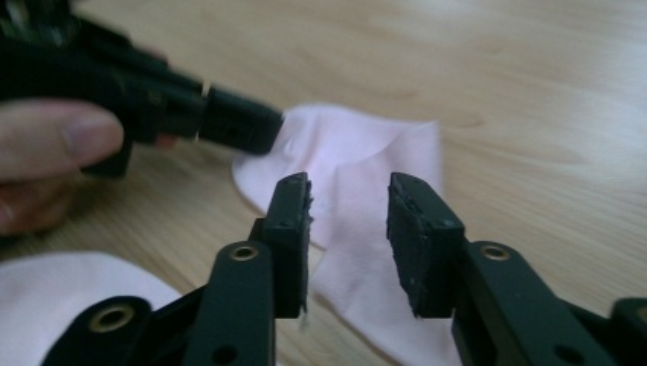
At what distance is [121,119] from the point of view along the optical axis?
125mm

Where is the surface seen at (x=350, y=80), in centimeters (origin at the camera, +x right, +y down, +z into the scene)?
(1.8, -6.7, 21.4)

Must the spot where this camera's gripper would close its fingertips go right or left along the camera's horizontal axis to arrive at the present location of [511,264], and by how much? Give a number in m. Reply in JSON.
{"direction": "right", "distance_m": 0.030}

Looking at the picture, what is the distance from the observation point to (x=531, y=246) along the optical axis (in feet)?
0.45

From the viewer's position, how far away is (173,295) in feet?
0.48

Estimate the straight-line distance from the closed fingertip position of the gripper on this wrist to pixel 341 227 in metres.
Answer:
0.04

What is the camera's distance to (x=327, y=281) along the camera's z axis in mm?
142

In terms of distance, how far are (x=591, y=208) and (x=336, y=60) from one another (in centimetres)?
16.7

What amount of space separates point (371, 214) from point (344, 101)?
0.08 m

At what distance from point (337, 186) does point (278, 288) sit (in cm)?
9.5

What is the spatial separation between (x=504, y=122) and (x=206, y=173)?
165 mm

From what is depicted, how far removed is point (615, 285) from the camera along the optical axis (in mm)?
125

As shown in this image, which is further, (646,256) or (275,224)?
(646,256)

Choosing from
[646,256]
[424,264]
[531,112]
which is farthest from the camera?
[531,112]

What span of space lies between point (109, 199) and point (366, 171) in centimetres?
14.4

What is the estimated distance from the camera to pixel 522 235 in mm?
141

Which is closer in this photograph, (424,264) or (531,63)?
(424,264)

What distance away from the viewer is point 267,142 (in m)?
0.18

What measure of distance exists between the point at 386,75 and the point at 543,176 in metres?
0.11

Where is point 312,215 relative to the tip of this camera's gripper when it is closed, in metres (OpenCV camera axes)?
(-0.014, 0.007, 0.048)

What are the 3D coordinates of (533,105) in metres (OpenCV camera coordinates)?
(0.116, -0.043, 0.180)

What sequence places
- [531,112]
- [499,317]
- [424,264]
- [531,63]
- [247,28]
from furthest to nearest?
1. [247,28]
2. [531,63]
3. [531,112]
4. [424,264]
5. [499,317]

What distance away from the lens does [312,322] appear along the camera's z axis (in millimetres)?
133

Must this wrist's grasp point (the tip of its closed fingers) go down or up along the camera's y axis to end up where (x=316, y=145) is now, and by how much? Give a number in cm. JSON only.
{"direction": "up", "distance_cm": 3.0}

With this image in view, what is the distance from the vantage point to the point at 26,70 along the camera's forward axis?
108 millimetres

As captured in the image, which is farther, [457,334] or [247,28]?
[247,28]

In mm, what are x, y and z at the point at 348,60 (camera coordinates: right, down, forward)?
(18, -84, 226)
